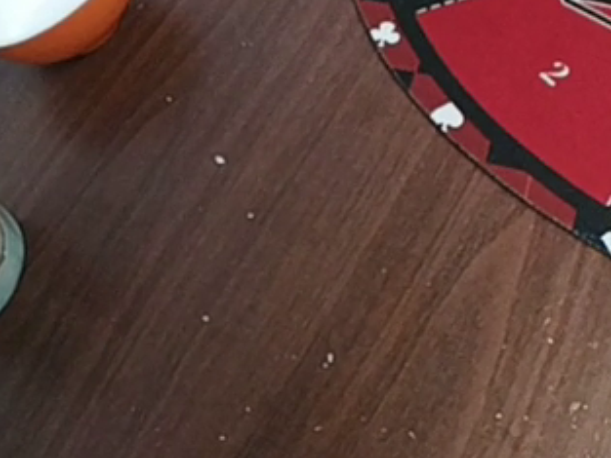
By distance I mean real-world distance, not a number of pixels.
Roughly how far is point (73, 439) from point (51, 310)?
6.6 cm

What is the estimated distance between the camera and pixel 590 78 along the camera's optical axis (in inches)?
11.15

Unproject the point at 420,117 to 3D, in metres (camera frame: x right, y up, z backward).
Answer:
(0.053, 0.052, -0.298)

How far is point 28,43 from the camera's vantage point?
1.050ft

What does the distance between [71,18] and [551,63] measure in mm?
240

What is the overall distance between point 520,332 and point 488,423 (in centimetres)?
3.8

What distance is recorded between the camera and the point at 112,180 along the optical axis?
0.326m

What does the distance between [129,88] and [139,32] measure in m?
0.043

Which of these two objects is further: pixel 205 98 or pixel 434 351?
pixel 205 98

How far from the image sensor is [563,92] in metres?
0.284

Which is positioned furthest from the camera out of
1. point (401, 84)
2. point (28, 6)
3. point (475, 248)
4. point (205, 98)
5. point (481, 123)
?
point (28, 6)

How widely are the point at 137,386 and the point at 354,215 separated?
121 millimetres

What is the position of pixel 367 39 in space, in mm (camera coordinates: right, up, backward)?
(32, 96, -325)

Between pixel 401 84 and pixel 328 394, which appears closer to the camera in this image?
pixel 328 394

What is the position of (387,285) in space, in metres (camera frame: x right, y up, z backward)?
(0.034, -0.023, -0.268)

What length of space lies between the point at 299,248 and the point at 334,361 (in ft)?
0.175

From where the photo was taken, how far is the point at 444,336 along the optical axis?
25.3cm

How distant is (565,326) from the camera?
24.2 centimetres

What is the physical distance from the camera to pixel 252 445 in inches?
9.94

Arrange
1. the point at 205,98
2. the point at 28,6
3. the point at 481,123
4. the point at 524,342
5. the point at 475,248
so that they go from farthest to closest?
the point at 28,6, the point at 205,98, the point at 481,123, the point at 475,248, the point at 524,342

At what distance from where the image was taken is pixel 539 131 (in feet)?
0.913

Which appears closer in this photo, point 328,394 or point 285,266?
point 328,394

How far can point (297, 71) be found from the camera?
1.071 ft
